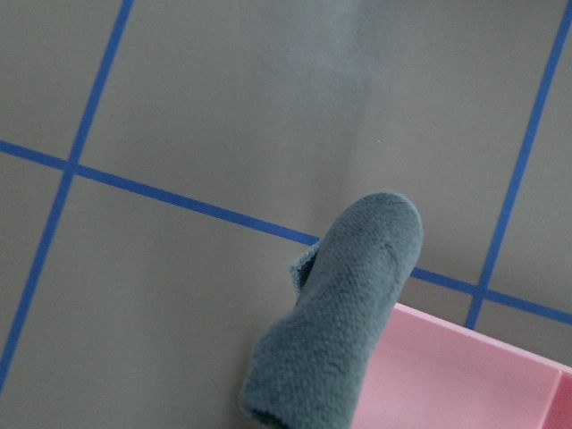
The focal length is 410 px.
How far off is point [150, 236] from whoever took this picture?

385 mm

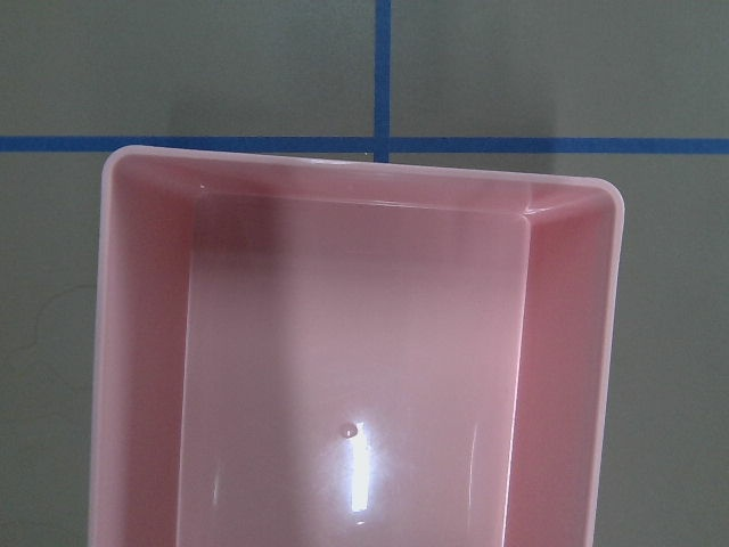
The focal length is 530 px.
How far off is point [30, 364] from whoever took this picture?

355 mm

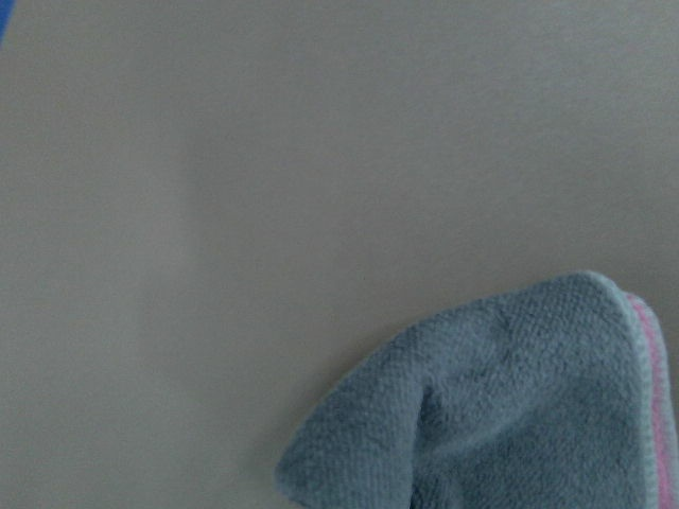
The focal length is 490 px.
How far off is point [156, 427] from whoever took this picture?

179 mm

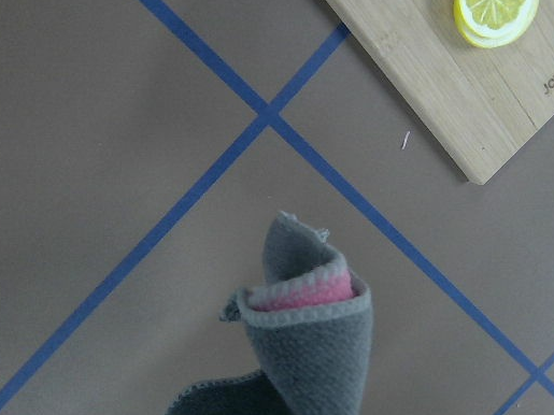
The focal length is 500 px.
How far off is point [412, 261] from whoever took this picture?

424 mm

